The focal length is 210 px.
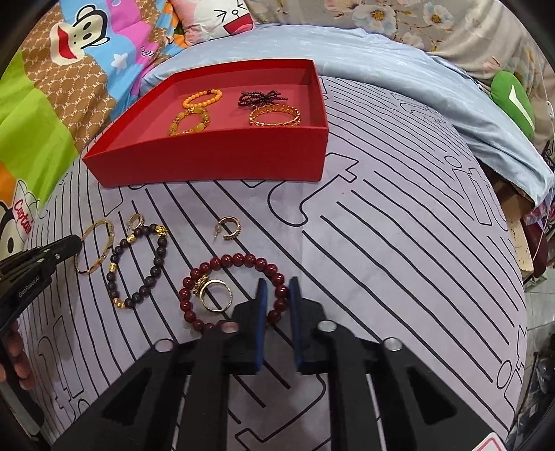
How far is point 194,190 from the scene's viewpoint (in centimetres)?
17.3

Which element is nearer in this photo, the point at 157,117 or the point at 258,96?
the point at 258,96

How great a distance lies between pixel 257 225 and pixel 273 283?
4.5cm

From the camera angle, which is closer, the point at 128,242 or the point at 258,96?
the point at 128,242

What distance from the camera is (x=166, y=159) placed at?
0.15 m

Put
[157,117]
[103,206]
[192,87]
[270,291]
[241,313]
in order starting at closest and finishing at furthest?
[241,313]
[270,291]
[103,206]
[157,117]
[192,87]

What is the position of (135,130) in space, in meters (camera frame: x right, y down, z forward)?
(-0.196, -0.141, 0.221)

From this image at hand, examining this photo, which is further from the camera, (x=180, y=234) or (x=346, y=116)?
(x=346, y=116)

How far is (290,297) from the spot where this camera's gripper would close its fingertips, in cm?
2.0

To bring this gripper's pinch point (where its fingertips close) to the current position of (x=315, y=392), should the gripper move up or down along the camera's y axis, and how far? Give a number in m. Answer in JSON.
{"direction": "down", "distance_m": 0.052}

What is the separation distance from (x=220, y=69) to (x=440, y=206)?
36.6 centimetres

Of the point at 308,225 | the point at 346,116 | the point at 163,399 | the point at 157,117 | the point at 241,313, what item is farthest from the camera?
the point at 157,117

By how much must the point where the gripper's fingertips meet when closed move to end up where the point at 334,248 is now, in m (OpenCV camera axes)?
(0.036, -0.027, 0.011)

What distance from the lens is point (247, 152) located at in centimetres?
14.6

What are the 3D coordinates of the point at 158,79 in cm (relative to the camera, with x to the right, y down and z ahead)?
(-29.5, -37.7, 36.6)

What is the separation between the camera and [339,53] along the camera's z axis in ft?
1.16

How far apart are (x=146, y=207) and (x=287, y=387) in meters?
0.18

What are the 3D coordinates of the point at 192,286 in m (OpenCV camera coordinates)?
(-0.056, 0.034, 0.130)

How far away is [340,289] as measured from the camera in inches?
4.95

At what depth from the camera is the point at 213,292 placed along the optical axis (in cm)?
12.9

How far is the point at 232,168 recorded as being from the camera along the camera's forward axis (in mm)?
161

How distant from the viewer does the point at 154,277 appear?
132 mm

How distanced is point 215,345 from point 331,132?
0.22 meters

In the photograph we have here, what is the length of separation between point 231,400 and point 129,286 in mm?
109

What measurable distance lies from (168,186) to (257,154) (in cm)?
9.4

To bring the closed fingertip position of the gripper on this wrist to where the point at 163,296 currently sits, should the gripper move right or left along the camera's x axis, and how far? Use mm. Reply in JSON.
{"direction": "left", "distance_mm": 80}

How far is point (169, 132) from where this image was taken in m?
0.22
